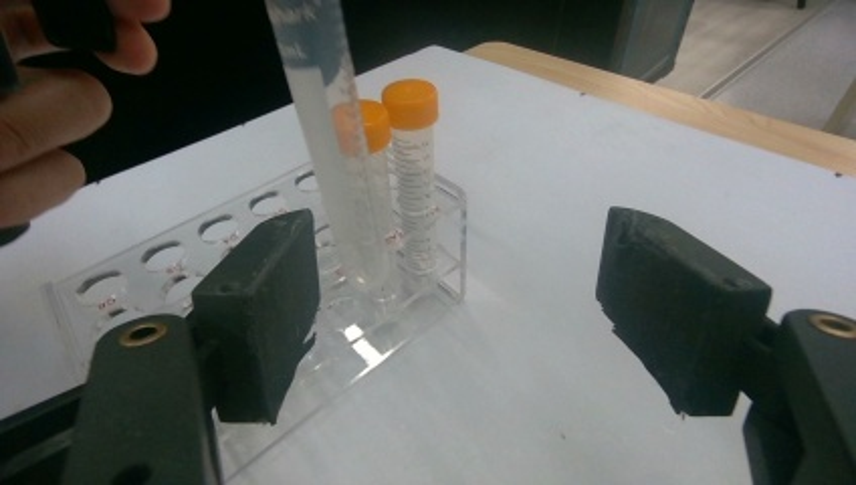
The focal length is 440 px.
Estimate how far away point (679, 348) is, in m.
0.067
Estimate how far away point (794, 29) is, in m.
2.379
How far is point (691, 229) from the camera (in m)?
0.272
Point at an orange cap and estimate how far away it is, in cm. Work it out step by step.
Position in the image: (410, 104)
Opposite edges: (384, 104), (437, 104)
Size in pixels = 437 − 384 = 53 px
True size ≈ 1.9 cm
Distance from the camera = focal length × true size / size in pixels = 440 × 1.9 / 53 = 15.8 cm
